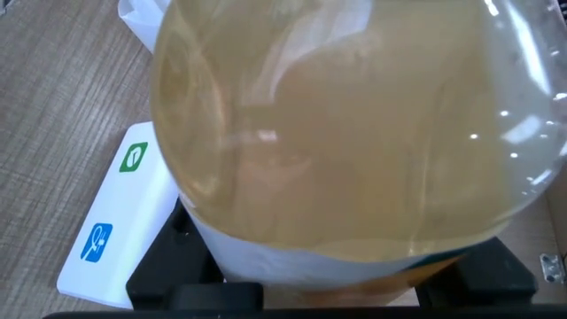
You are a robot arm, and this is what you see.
1. What is the Euclidean distance between the surface at (16, 176) and the surface at (82, 296) (centimeters)? Roughly is fine.
About 7 centimeters.
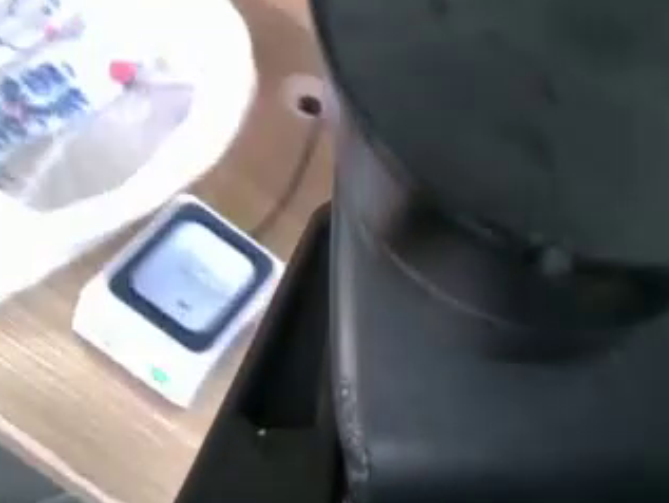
2. What is the Euclidean distance between the surface at (87, 474) and the surface at (89, 49) (centimeters)? Roughly is fine.
About 35 centimeters.
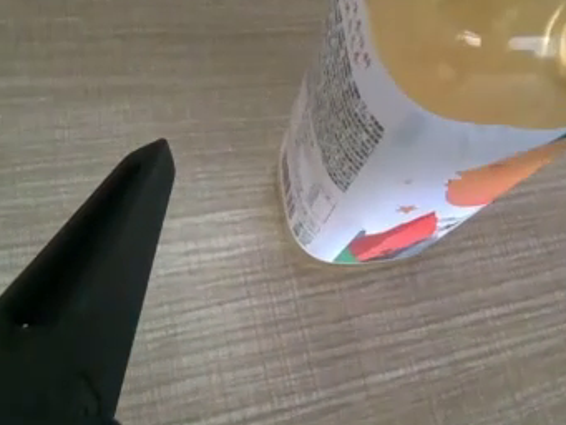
3. What is the Euclidean distance between the surface at (344, 301) and the oil bottle @ (477, 102) (centimeters)? Roughly is fine.
About 13 centimeters.
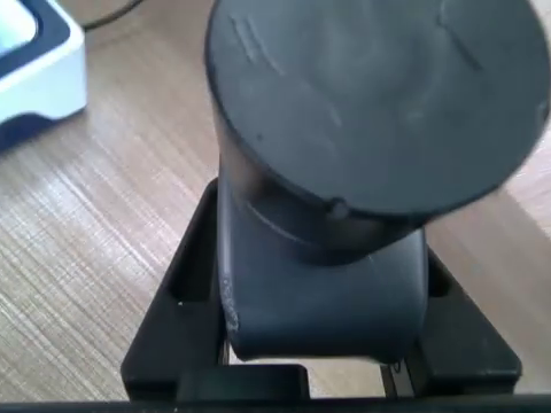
4. What is the Euclidean distance between the black can @ (374, 103) and the surface at (357, 329) (centimeters)? Roughly is fine.
About 4 centimeters.
